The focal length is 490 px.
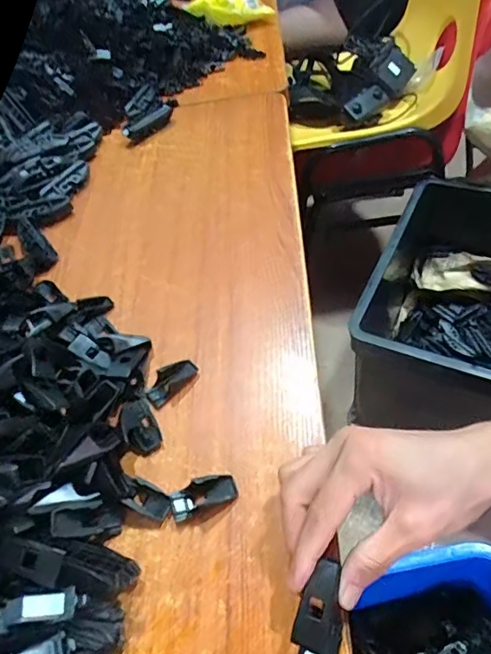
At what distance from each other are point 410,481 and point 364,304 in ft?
1.745

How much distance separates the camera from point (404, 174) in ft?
3.103

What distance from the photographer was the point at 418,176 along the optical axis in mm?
950

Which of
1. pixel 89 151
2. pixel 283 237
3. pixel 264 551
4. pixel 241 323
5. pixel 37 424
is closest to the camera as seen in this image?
pixel 264 551

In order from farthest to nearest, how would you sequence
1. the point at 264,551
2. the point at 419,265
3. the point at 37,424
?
the point at 419,265 > the point at 37,424 > the point at 264,551

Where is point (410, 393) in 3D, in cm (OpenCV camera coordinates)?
(26.2, 10.5, 77.8)

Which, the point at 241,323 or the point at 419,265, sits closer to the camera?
the point at 241,323

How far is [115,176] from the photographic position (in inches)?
22.62

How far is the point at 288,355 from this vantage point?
0.376 m

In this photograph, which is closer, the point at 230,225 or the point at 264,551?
the point at 264,551

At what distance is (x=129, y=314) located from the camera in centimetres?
43.0

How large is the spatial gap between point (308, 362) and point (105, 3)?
62.0cm

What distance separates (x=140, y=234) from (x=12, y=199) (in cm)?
15.1

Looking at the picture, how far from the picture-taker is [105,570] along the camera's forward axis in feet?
0.886

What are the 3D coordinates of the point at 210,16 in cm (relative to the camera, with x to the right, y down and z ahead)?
(-5.7, -51.1, 80.7)

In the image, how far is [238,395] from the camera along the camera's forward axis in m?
0.363

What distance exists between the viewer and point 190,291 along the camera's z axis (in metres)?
0.436

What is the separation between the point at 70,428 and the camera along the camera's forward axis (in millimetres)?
342

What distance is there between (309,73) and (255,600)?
1051mm

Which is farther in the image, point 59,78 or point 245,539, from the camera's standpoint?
point 59,78

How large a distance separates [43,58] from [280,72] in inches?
12.15

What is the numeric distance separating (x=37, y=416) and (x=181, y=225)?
241 millimetres

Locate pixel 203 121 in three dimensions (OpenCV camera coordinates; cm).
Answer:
(-5.3, -25.9, 61.8)
